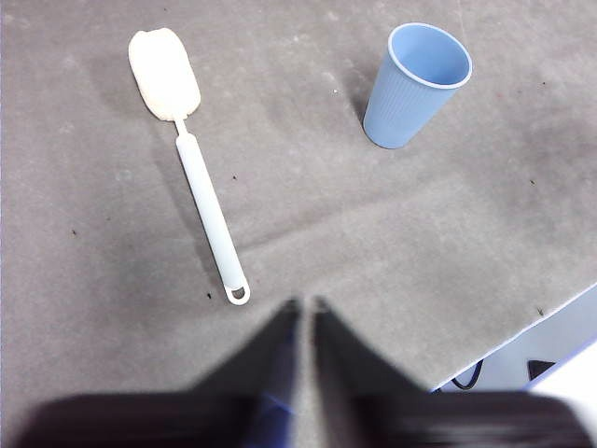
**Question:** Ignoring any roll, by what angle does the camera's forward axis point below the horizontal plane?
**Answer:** 60 deg.

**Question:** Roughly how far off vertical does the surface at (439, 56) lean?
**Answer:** 6 deg.

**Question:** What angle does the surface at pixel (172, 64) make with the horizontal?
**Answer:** 26 deg.

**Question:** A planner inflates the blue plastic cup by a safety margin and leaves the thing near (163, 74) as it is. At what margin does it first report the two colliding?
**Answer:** 17 centimeters.

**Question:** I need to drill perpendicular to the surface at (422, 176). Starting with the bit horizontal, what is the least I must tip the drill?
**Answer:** 90 deg.

